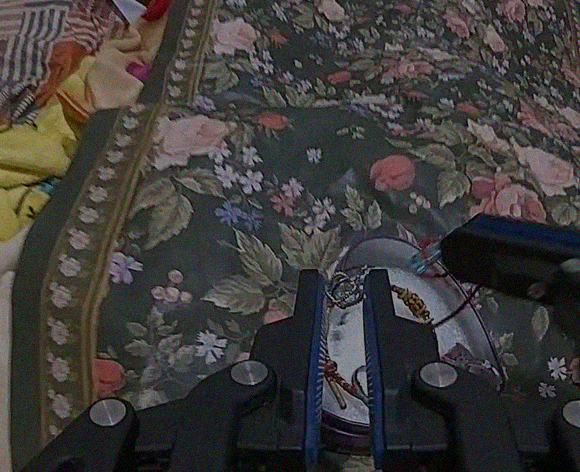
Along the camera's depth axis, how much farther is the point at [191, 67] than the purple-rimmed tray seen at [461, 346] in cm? 24.6
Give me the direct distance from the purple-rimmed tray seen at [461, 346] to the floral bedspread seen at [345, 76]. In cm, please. 37.4
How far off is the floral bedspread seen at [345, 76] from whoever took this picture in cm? 49.0
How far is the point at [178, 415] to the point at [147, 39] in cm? 56.9
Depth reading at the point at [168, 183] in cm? 25.6
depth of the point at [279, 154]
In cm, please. 28.2
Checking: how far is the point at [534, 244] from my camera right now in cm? 13.3
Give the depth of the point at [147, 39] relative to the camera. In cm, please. 54.0
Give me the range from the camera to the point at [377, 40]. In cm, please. 53.2
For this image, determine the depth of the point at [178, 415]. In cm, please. 7.4
